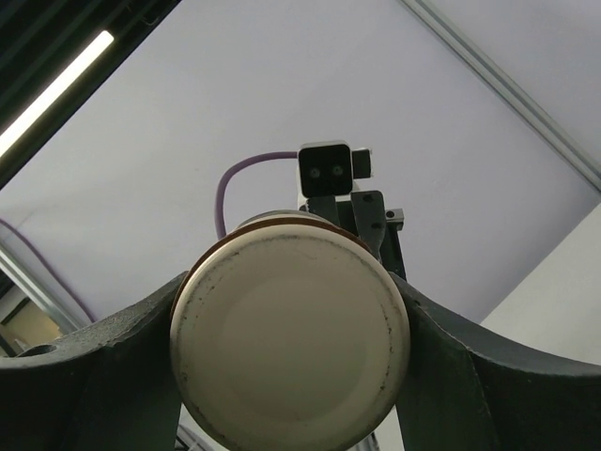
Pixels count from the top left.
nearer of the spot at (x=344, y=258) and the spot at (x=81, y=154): The spot at (x=344, y=258).
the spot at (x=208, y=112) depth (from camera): 81.0 cm.
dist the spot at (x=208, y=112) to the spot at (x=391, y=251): 67.5 cm.
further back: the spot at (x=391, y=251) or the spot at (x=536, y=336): The spot at (x=536, y=336).
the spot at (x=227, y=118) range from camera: 80.8 cm.
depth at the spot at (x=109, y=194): 81.8 cm.
